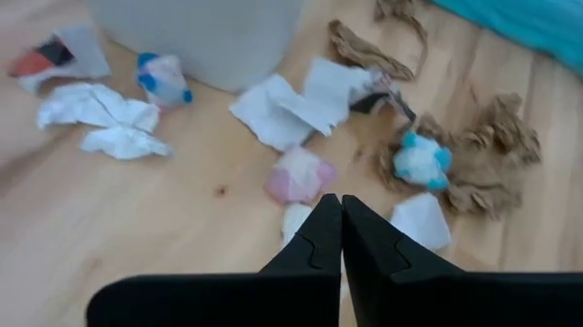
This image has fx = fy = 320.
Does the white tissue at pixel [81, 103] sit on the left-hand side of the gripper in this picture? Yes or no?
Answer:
Yes
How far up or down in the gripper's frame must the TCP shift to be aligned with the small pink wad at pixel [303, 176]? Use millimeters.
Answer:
down: 54
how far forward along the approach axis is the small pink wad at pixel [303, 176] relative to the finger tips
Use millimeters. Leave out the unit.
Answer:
154
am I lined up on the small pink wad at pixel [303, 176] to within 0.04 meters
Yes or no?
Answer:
No
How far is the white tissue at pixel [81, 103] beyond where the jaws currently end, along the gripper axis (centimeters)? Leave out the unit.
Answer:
17.8
